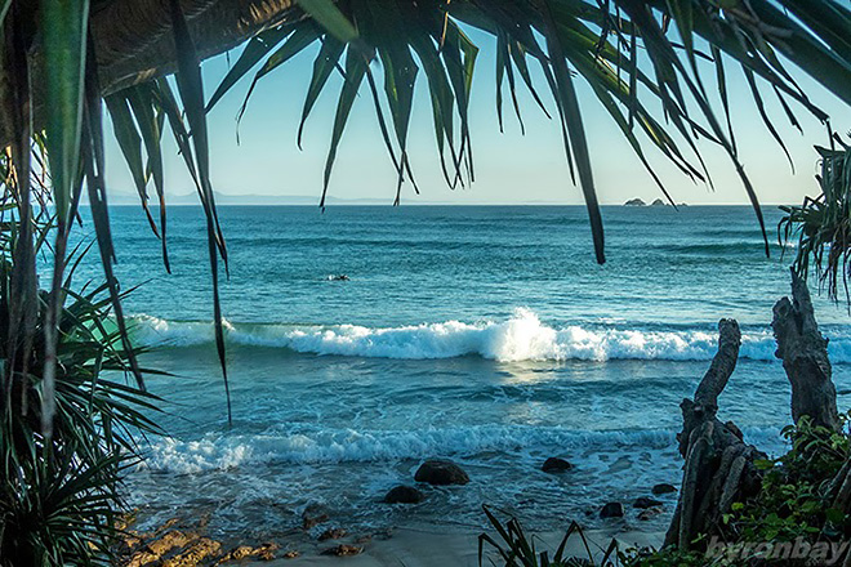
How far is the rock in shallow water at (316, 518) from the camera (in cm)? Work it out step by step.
Edge pixels: (301, 521), (326, 509)
Actual size ≈ 28.3 cm
Apparent size = sqrt((326 - 301)^2 + (521 - 509)^2) = 28 px
Focal length ≈ 720 px
Depth = focal length * actual size / apparent size = 720 * 28.3 / 28 = 727.7 cm
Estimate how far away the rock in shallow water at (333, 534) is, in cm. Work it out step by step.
Edge pixels: (318, 536), (346, 533)
Actual size ≈ 25.3 cm
Apparent size = sqrt((346 - 318)^2 + (536 - 533)^2) = 28 px
Depth = focal length * actual size / apparent size = 720 * 25.3 / 28 = 650.6 cm
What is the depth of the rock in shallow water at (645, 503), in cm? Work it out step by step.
Edge pixels: (632, 505), (662, 503)
Actual size ≈ 31.0 cm
Apparent size = sqrt((662 - 632)^2 + (505 - 503)^2) = 30 px
Depth = focal length * actual size / apparent size = 720 * 31.0 / 30 = 744.0 cm
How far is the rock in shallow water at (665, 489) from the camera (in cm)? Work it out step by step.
Edge pixels: (651, 492), (677, 488)
Actual size ≈ 28.2 cm
Apparent size = sqrt((677 - 651)^2 + (492 - 488)^2) = 26 px
Depth = focal length * actual size / apparent size = 720 * 28.2 / 26 = 780.9 cm
